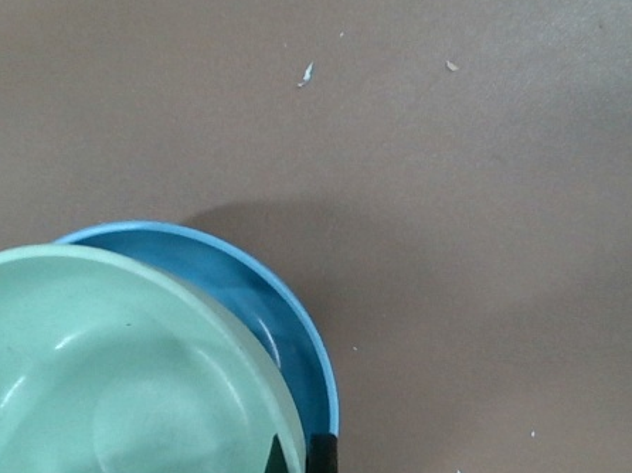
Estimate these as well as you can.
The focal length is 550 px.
### Quick one: depth of pixel (78, 149)? (Unit: cm)
23.9 cm

### So how far away from us is the blue bowl at (289, 326) in this picture? (Unit: cm)
20.2 cm

### What's the camera depth reading for pixel (415, 121)? (Unit: cm)
22.0 cm

